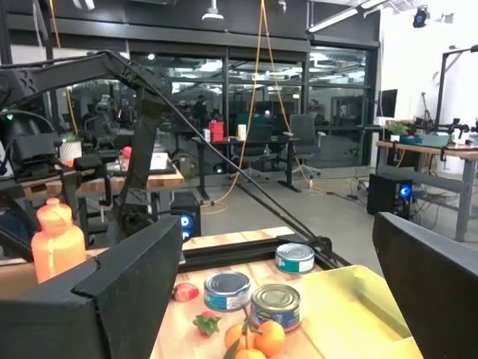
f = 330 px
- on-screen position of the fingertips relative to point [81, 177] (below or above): below
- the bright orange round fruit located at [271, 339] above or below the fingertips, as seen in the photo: below
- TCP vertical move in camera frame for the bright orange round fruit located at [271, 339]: down
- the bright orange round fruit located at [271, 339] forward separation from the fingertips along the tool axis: 9.4 inches
